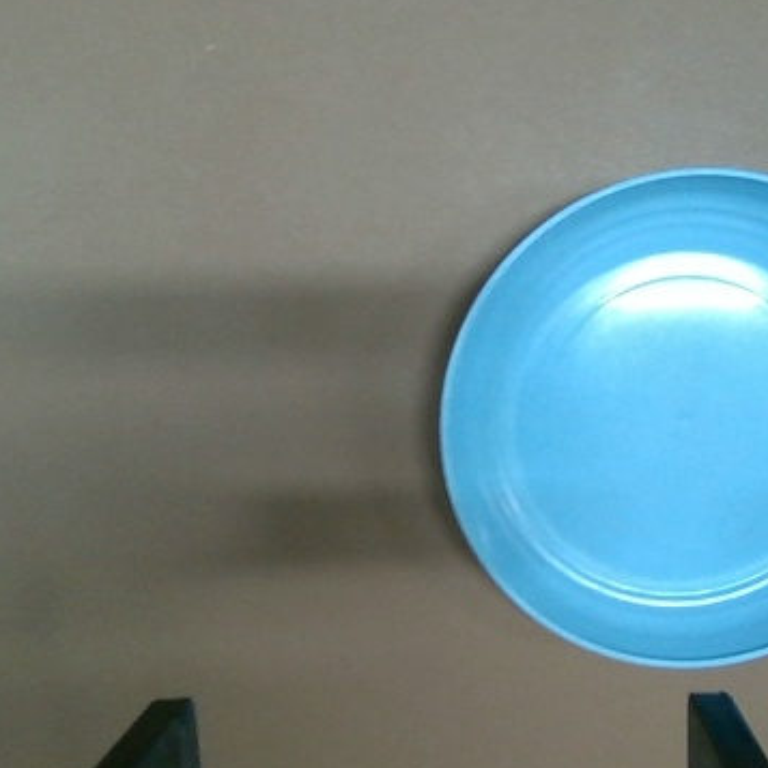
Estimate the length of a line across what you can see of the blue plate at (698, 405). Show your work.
Actual size ≈ 19.7 cm
Edges: (695, 171), (695, 665)
Size in the image = 665 - 171 = 494 px
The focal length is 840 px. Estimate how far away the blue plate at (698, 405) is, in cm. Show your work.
Depth = focal length · actual size / size in the image = 840 · 19.7 / 494 = 33.5 cm
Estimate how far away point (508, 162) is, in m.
0.328
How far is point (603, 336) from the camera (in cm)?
33.6
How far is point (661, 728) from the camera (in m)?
0.371
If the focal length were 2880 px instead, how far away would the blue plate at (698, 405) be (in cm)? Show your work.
Depth = focal length · actual size / size in the image = 2880 · 19.7 / 494 = 114.9 cm
